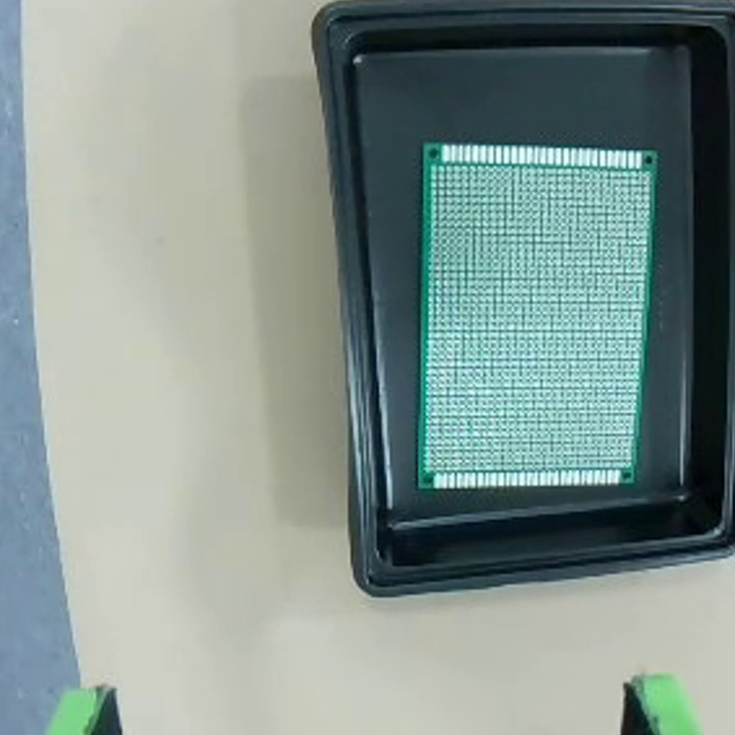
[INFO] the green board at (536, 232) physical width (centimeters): 7.9
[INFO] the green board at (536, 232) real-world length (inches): 4.7
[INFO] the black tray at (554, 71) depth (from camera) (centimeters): 29.0
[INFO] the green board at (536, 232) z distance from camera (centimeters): 30.6
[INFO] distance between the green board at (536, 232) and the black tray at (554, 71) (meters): 0.054
